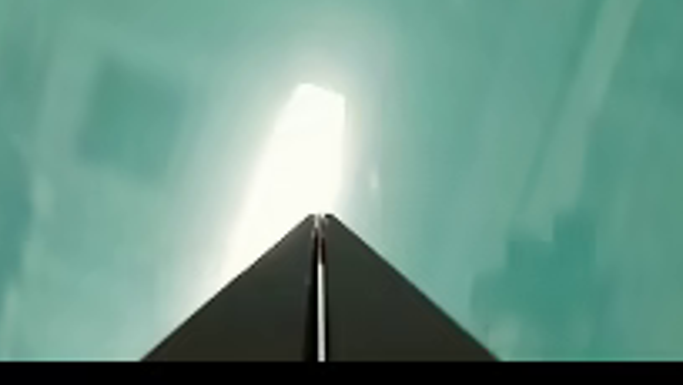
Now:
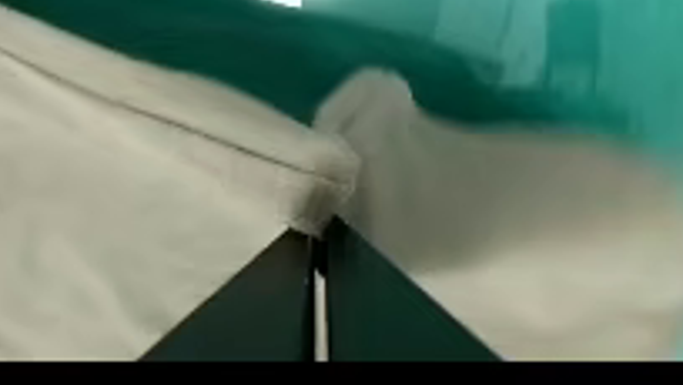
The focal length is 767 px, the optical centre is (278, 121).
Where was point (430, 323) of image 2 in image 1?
on the gripper
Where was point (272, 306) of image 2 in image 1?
on the gripper
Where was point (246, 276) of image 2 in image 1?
on the gripper
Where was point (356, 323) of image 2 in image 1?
on the gripper
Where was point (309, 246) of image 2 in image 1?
on the gripper
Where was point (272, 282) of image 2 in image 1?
on the gripper
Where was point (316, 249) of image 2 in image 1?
on the gripper
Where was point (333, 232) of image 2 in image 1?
on the gripper
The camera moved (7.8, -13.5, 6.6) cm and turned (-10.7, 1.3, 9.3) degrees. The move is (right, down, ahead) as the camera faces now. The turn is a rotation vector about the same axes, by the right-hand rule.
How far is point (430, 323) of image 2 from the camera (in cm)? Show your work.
Same point in image 1: it moves with the camera, so can't triangulate
Depth ≈ 11.5 cm
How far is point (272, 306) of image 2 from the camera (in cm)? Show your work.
Same point in image 1: it moves with the camera, so can't triangulate
Depth ≈ 12.1 cm
